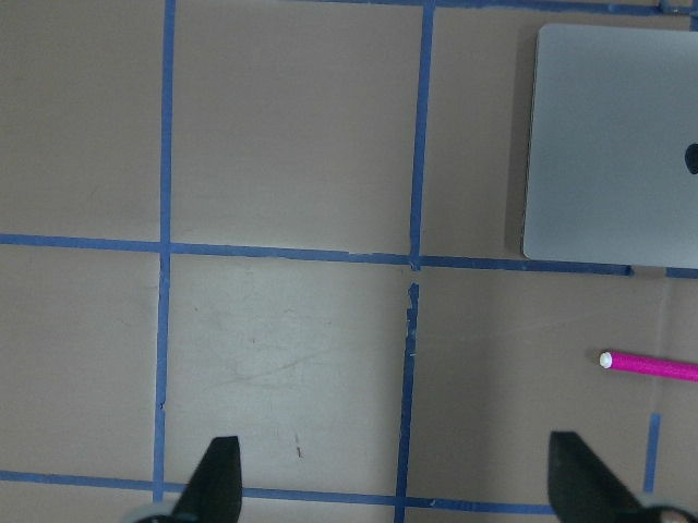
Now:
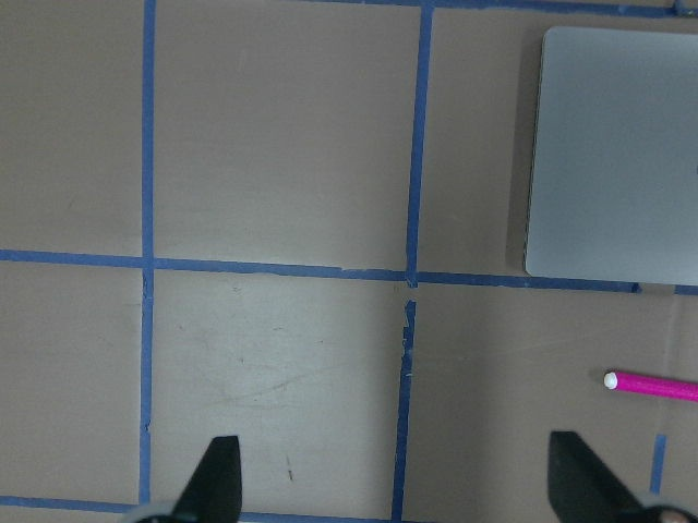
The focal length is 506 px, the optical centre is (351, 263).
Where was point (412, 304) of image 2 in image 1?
[416, 287]
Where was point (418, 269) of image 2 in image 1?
[421, 253]
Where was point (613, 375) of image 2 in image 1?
[608, 355]
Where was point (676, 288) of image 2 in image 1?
[668, 270]
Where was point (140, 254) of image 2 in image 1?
[158, 239]
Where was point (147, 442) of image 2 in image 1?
[162, 420]
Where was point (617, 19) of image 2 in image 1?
[607, 17]
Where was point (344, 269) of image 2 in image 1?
[351, 253]
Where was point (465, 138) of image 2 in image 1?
[465, 129]
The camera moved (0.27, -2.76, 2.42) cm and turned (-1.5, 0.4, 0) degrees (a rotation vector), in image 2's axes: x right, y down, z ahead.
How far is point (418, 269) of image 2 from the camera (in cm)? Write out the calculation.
In image 1: (421, 253)
Lens distortion: small
Without the rotation = (421, 253) rotated by (1.5, -0.4, 0) degrees = (417, 240)
Shift in y = 240 - 269 = -29 px
Pixels from centre = 240 - 263 = -23 px
Depth = (focal length × move down - pixels from centre × move ahead) / shift = (506 × (-2.76) - (-23) × 2.42) / (-29) = (-1396.56 - (-55.66)) / (-29) = -1340.9 / (-29) = 46.2 cm
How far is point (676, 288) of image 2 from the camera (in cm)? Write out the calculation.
In image 1: (668, 270)
Lens distortion: small
Without the rotation = (668, 270) rotated by (1.5, -0.4, 0) degrees = (663, 257)
Shift in y = 257 - 288 = -31 px
Pixels from centre = 257 - 263 = -6 px
Depth = (focal length × move down - pixels from centre × move ahead) / shift = (506 × (-2.76) - (-6) × 2.42) / (-31) = (-1396.56 - (-14.52)) / (-31) = -1382.04 / (-31) = 44.6 cm
